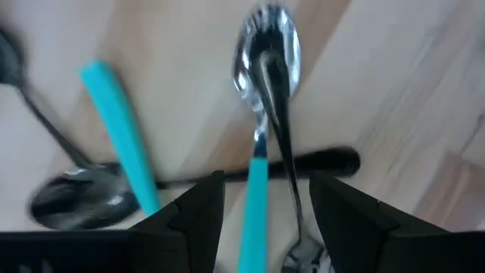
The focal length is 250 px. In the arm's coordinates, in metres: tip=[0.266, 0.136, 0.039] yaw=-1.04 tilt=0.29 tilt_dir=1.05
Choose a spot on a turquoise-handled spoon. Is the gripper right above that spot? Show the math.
Turquoise-handled spoon: pixel (258, 189)
Going straight down, the gripper lands at: (272, 162)
Error right in the image ≈ -0.008 m
Error up in the image ≈ -0.015 m
Image right, in the arm's axes = (cos(yaw), sin(yaw)) = (cos(-1.04), sin(-1.04)) = (0.506, -0.862)
Image up, in the arm's axes = (-sin(yaw), cos(yaw)) = (0.862, 0.506)
Move = error right × image right + error up × image up = -0.008 × (0.506, -0.862) + (-0.015) × (0.862, 0.506) = (-0.017, -0.001) m
Goal = tip + move = (0.266, 0.136) + (-0.017, -0.001) = (0.249, 0.135) m
Length of the move = √((-0.017)² + (-0.001)²) = 0.017 m
Lined up (within 0.02 m)? 0.017 < 0.02, so yes
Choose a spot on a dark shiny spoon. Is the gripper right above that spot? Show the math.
Dark shiny spoon: pixel (282, 129)
Going straight down, the gripper lands at: (272, 162)
Error right in the image ≈ 0.005 m
Error up in the image ≈ 0.021 m
Image right, in the arm's axes = (cos(yaw), sin(yaw)) = (cos(-1.04), sin(-1.04)) = (0.506, -0.862)
Image up, in the arm's axes = (-sin(yaw), cos(yaw)) = (0.862, 0.506)
Move = error right × image right + error up × image up = 0.005 × (0.506, -0.862) + 0.021 × (0.862, 0.506) = (0.021, 0.006) m
Goal = tip + move = (0.266, 0.136) + (0.021, 0.006) = (0.287, 0.142) m
Length of the move = √(0.021² + 0.006²) = 0.022 m
Lined up (within 0.02 m)? 0.022 ≥ 0.02, so no
